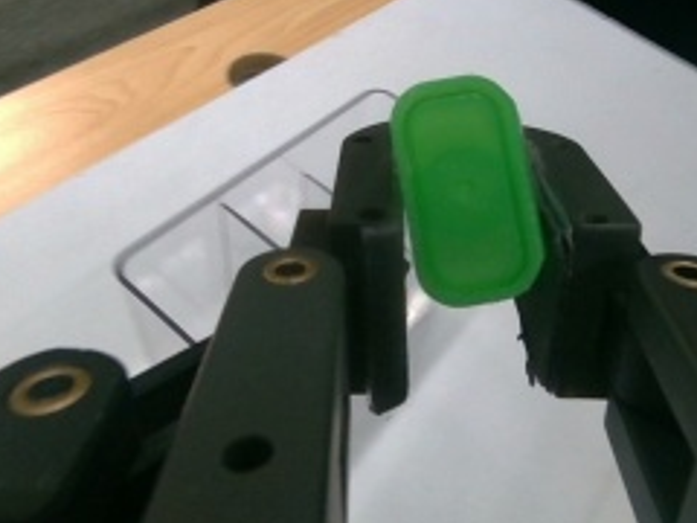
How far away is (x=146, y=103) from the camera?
408mm

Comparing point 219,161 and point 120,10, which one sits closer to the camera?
point 219,161

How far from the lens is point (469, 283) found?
0.295 ft

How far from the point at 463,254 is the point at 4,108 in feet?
1.268

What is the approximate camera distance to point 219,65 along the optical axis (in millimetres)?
435

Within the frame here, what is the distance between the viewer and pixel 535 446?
0.915 feet

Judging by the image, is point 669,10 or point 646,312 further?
point 669,10

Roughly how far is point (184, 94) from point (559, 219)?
1.212ft

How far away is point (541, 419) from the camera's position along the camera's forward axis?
0.286m

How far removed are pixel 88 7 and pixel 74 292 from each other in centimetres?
125.9

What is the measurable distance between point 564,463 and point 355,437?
0.094 metres

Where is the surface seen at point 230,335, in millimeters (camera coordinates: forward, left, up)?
(69, 12, -8)

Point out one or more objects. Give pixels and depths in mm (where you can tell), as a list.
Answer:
- green cap (466, 187): 89 mm
- clear box (219, 239)

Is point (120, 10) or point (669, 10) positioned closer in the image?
point (669, 10)

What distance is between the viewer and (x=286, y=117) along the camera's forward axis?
0.384 m

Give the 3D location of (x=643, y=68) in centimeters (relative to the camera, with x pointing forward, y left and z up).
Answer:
(46.0, -22.7, 14.9)

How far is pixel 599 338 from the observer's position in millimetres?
89

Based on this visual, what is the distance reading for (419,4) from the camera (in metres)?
0.473
